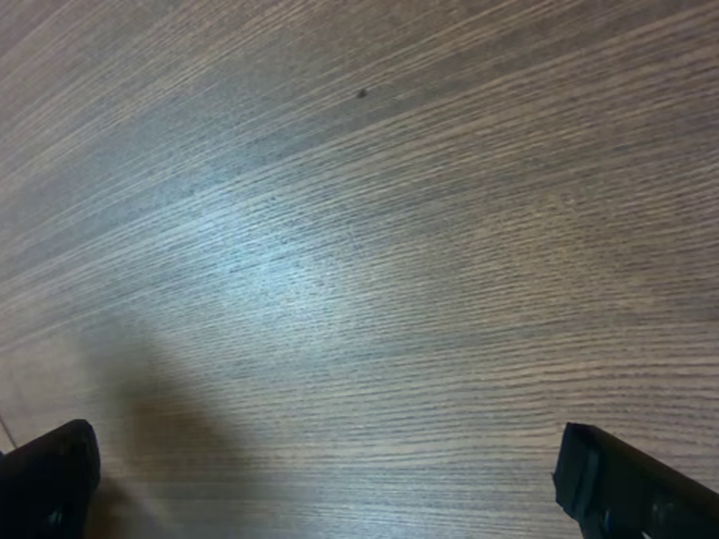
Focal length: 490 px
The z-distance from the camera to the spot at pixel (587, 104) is 0.174 metres.
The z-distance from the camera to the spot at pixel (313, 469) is 0.245 metres.
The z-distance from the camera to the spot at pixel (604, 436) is 0.087 metres.
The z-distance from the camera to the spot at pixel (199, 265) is 0.258 metres.
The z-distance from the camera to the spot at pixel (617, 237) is 0.176 metres.
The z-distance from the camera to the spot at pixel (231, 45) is 0.232 metres.
